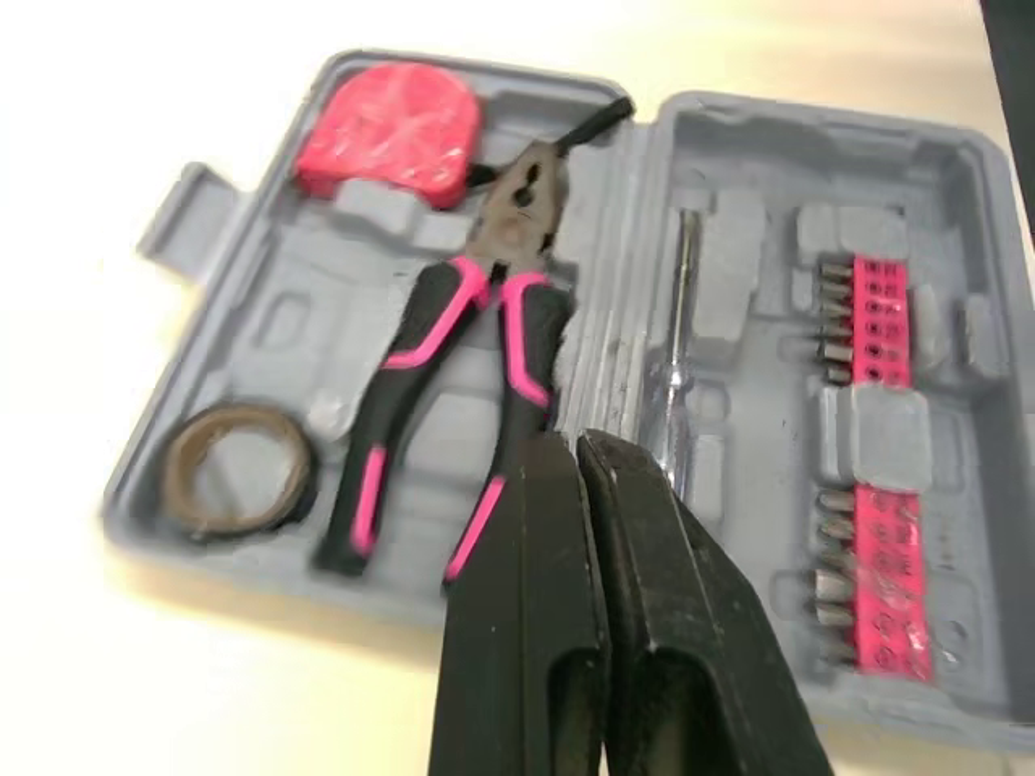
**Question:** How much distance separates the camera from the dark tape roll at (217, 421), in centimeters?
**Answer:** 18.1 cm

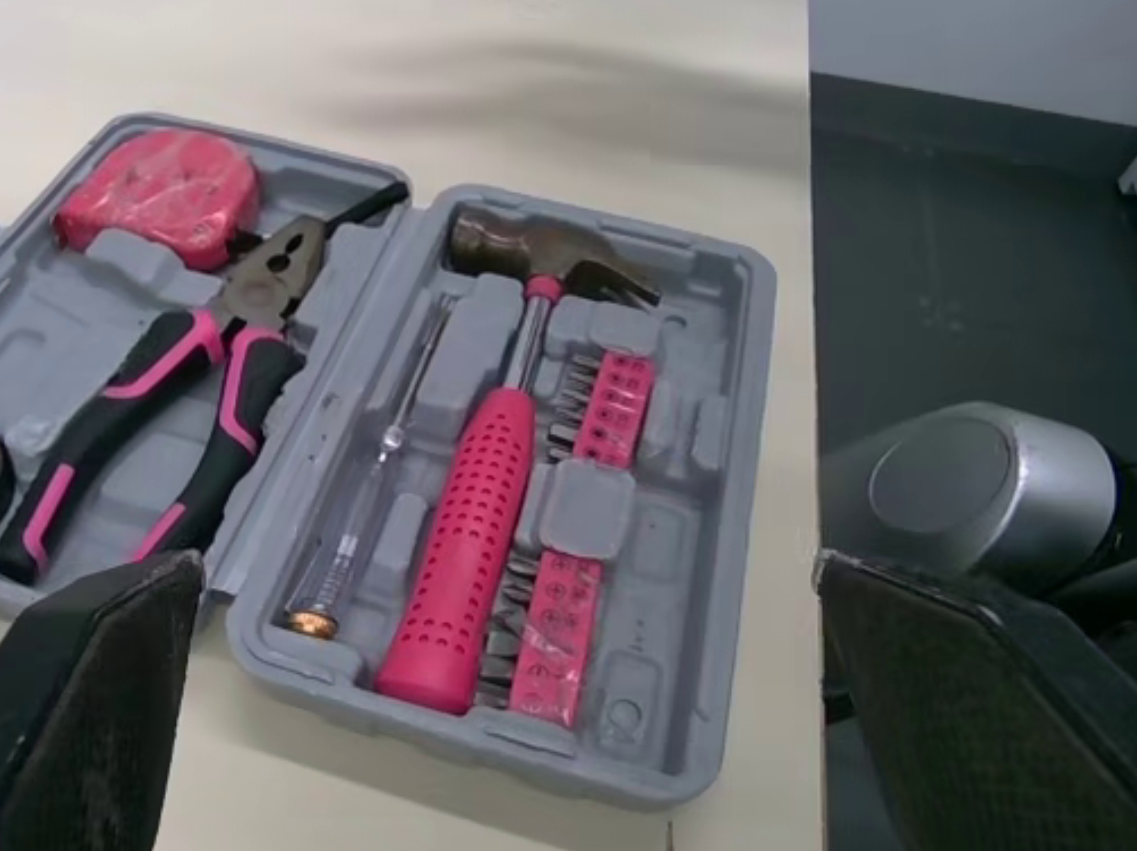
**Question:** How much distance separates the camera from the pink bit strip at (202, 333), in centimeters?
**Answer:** 26.5 cm

